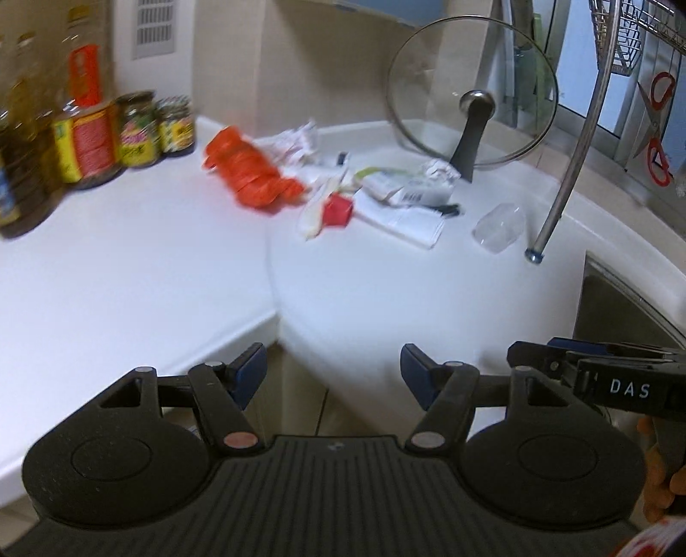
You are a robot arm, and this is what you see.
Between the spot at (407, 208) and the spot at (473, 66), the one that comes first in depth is the spot at (407, 208).
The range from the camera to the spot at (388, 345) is 24.6cm.
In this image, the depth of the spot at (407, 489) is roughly 4.6cm.
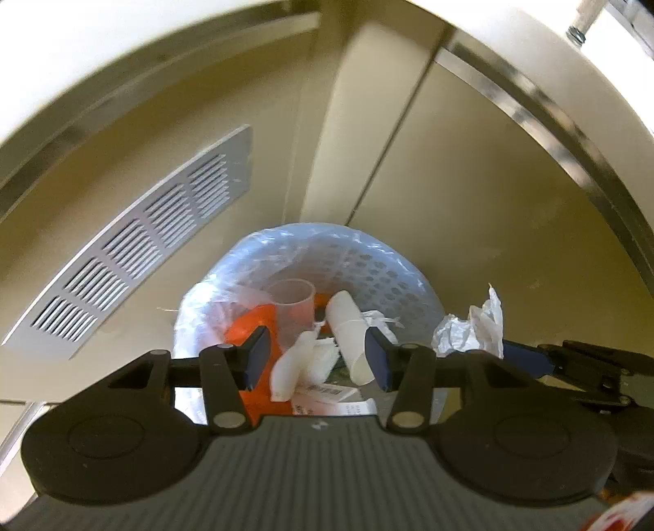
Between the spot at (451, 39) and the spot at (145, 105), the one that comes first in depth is the spot at (145, 105).
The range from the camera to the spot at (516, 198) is 20.0cm.
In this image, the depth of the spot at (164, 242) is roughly 21.1cm.
